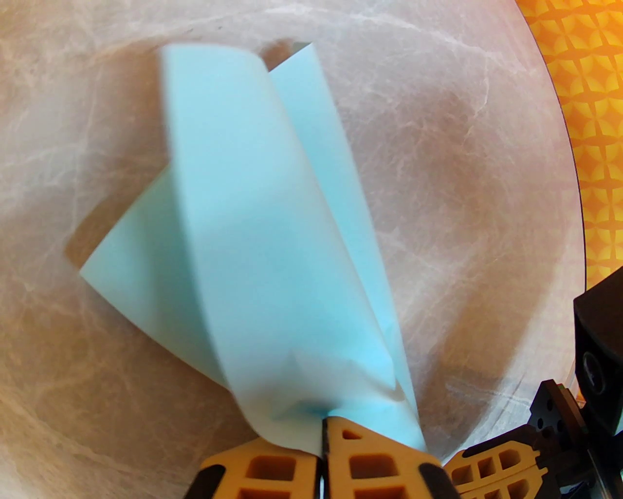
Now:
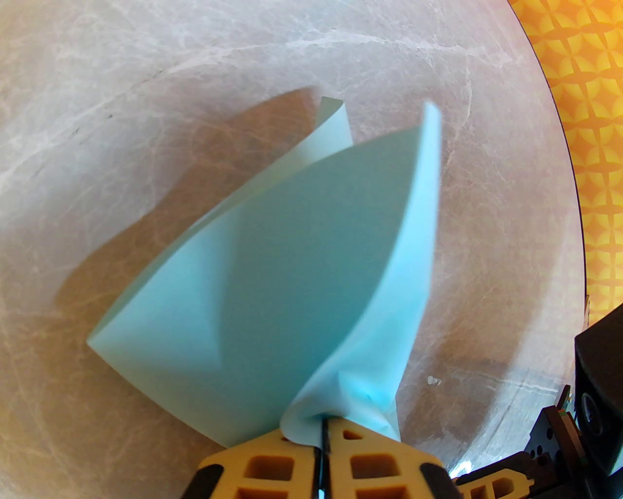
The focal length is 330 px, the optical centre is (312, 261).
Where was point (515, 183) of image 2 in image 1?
[523, 171]
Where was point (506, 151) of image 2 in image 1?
[517, 142]
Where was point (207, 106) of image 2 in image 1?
[293, 41]
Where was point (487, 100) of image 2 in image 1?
[502, 96]
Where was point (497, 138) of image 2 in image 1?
[509, 128]
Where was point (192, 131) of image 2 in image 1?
[282, 54]
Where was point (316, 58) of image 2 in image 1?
[371, 29]
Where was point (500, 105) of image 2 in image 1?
[513, 104]
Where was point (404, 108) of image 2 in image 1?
[435, 82]
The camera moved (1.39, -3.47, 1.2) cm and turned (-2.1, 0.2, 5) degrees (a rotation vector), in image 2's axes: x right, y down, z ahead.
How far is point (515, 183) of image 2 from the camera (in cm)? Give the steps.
In image 1: (523, 171)
Lens distortion: too large to triangulate
Depth by eye: about 17.9 cm
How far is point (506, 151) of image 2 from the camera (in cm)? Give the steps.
In image 1: (517, 142)
Lens distortion: too large to triangulate
Depth by eye: about 17.3 cm
